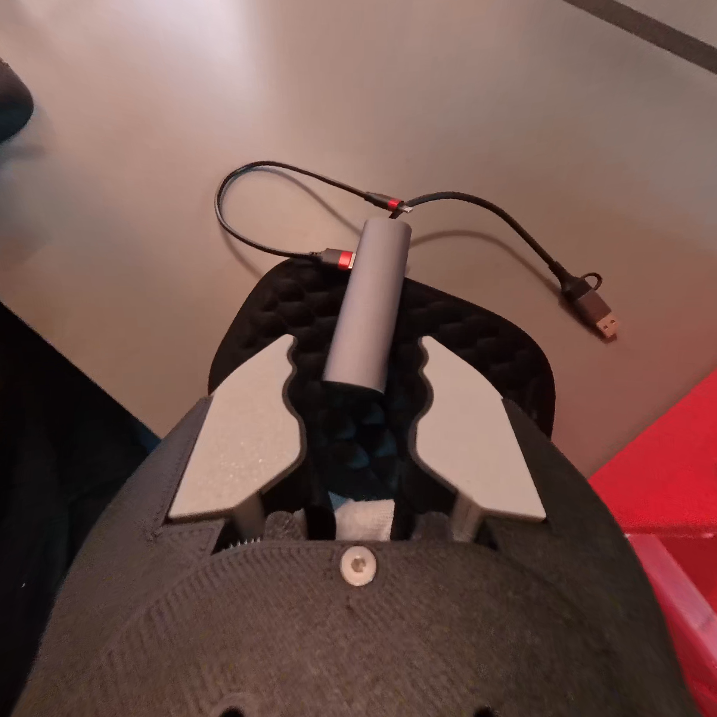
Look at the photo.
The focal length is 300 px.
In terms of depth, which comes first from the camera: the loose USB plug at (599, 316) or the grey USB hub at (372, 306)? the grey USB hub
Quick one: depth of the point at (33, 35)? 24.5 centimetres
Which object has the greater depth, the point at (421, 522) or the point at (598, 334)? the point at (598, 334)
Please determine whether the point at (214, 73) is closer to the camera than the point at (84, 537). no
